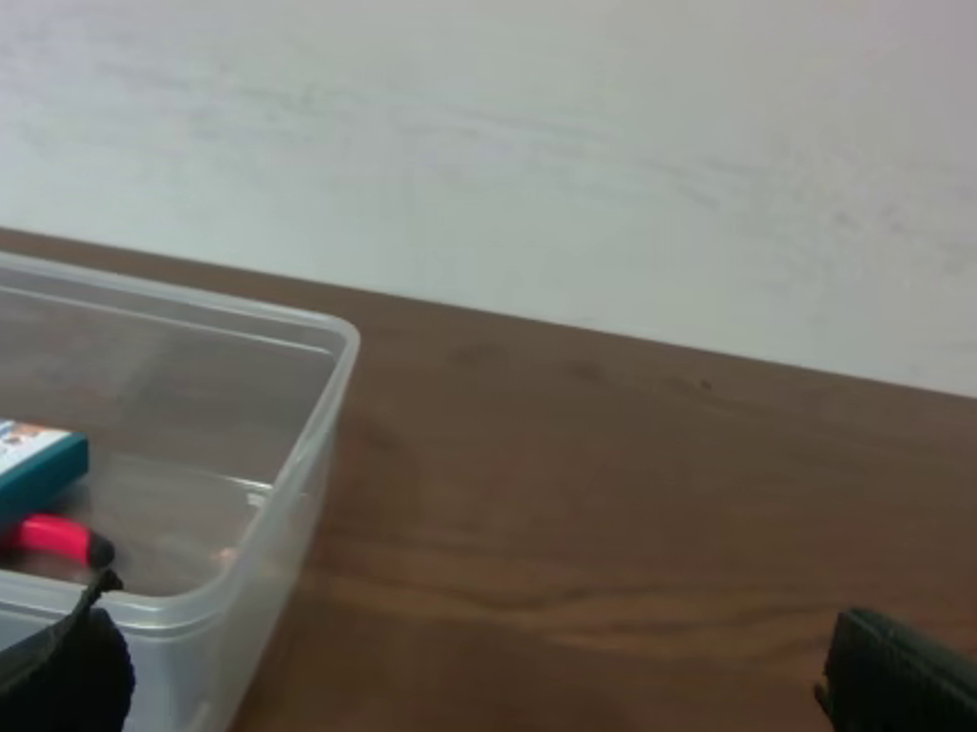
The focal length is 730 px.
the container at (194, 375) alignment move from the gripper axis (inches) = 5.3 left; 2.5 down
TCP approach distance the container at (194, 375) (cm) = 25.2
